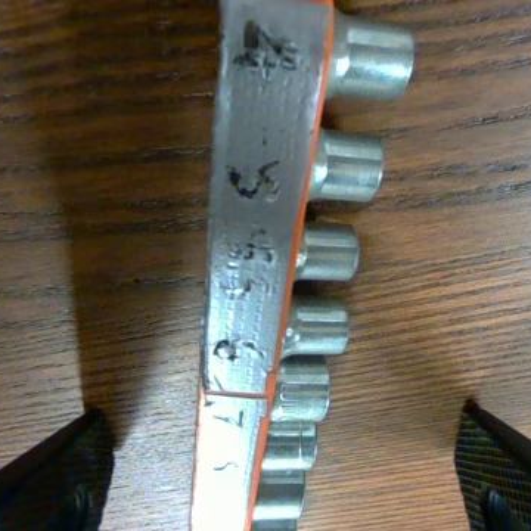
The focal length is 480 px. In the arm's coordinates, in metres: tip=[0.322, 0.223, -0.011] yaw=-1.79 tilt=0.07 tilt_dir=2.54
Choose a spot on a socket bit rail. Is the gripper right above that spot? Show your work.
Socket bit rail: pixel (304, 53)
Where the gripper would land: (283, 436)
Error right in the picture ≈ 0.003 m
Error up in the picture ≈ 0.071 m
Picture right, in the arm's axes = (cos(yaw), sin(yaw)) = (cos(-1.79), sin(-1.79)) = (-0.217, -0.976)
Picture up, in the arm's axes = (-sin(yaw), cos(yaw)) = (0.976, -0.217)
Move = error right × picture right + error up × picture up = 0.003 × (-0.217, -0.976) + 0.071 × (0.976, -0.217) = (0.069, -0.018) m
Target = tip + move = (0.322, 0.223) + (0.069, -0.018) = (0.391, 0.205) m
Length of the move = √(0.069² + (-0.018)²) = 0.071 m
Lined up (within 0.02 m)? 0.071 ≥ 0.02, so no
